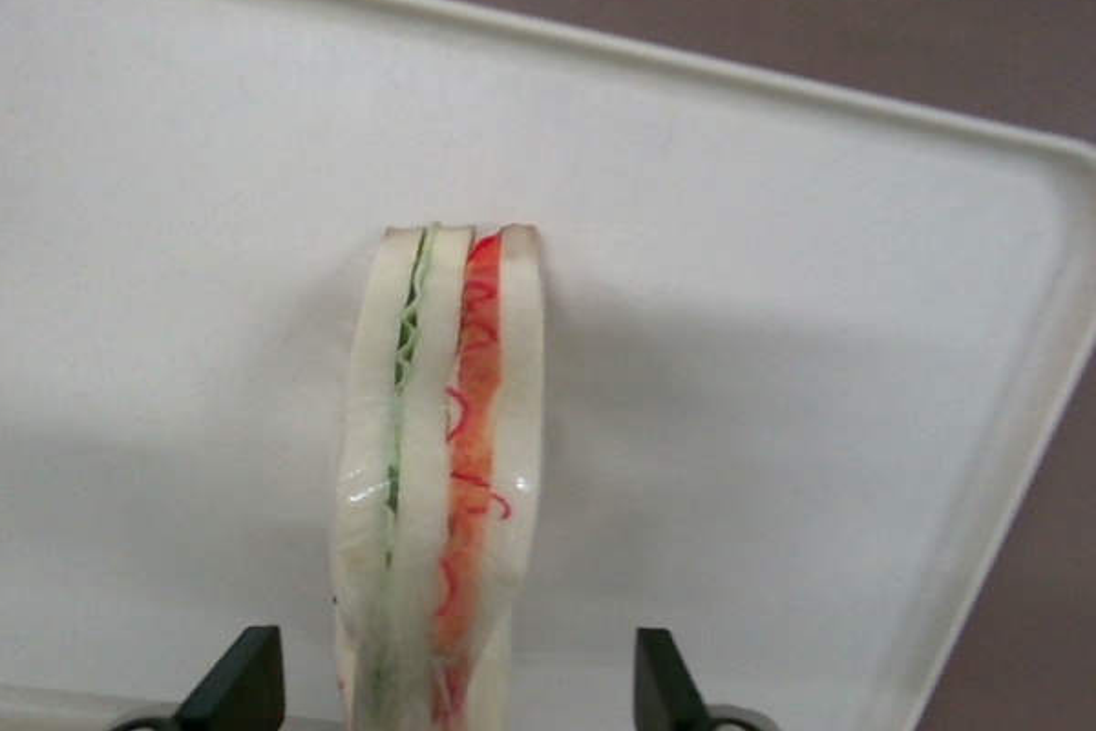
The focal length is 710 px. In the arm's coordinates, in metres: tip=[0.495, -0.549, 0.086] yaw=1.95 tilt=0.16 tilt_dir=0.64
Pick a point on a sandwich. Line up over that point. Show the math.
Sandwich: pixel (437, 521)
Going straight down, the gripper lands at: (463, 647)
Gap right in the picture: about -0.004 m
Gap up in the picture: about 0.032 m
Picture right, in the arm's axes = (cos(yaw), sin(yaw)) = (cos(1.95), sin(1.95)) = (-0.370, 0.929)
Picture up, in the arm's axes = (-sin(yaw), cos(yaw)) = (-0.929, -0.370)
Move = gap right * picture right + gap up * picture up = -0.004 * (-0.370, 0.929) + 0.032 * (-0.929, -0.370) = (-0.028, -0.016) m
Target = tip + move = (0.495, -0.549) + (-0.028, -0.016) = (0.467, -0.565) m
Length of the move = sqrt((-0.028)^2 + (-0.016)^2) = 0.032 m
Lined up to begin with (within 0.02 m)? 0.032 >= 0.02, so no
